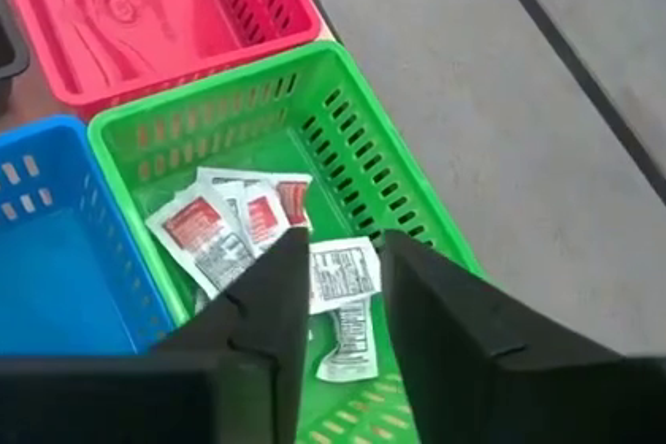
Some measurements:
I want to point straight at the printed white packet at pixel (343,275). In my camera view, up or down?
down
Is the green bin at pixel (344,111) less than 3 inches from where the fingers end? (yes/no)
no
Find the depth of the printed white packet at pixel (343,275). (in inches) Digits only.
9.1
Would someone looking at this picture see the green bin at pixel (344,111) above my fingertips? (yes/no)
yes
